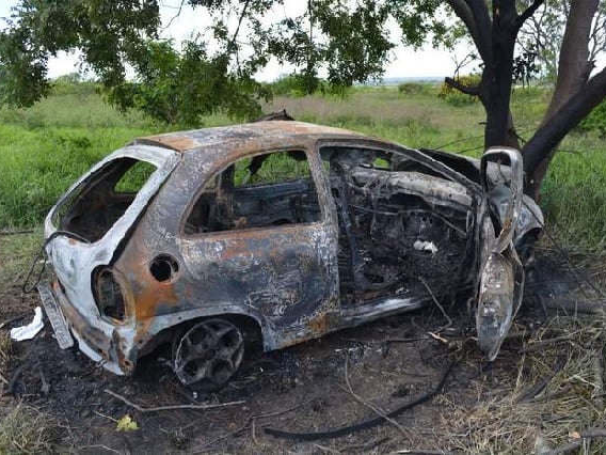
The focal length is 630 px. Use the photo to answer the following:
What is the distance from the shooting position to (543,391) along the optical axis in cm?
386

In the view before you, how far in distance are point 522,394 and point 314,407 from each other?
4.24 ft

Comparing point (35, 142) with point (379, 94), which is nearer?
point (35, 142)

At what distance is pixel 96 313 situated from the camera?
376 cm

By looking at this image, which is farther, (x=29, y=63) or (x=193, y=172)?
(x=29, y=63)

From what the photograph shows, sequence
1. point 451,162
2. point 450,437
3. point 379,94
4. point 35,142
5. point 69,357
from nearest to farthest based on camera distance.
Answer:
1. point 450,437
2. point 69,357
3. point 451,162
4. point 35,142
5. point 379,94

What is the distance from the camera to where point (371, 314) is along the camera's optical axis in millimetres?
4438

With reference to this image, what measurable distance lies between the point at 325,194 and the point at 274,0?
505cm

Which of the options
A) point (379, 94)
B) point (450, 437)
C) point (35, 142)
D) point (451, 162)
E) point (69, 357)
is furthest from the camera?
point (379, 94)

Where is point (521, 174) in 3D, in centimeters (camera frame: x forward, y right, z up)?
(424, 149, 36)

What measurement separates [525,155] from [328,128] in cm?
270

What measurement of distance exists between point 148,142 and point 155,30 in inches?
126

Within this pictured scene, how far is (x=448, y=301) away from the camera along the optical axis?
4.95 metres

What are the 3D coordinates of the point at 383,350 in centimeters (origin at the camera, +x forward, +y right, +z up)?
(450, 58, -89)

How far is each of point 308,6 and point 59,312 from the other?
575 cm

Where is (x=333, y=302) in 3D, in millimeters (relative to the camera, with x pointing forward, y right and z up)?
(4220, 206, -508)

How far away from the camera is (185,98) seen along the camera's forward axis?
25.6 ft

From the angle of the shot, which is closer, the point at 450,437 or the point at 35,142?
the point at 450,437

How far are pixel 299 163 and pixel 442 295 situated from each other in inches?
169

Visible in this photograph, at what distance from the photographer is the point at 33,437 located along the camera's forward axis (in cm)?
349

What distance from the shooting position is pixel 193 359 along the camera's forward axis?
388cm

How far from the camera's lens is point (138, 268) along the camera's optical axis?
141 inches

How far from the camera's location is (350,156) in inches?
184
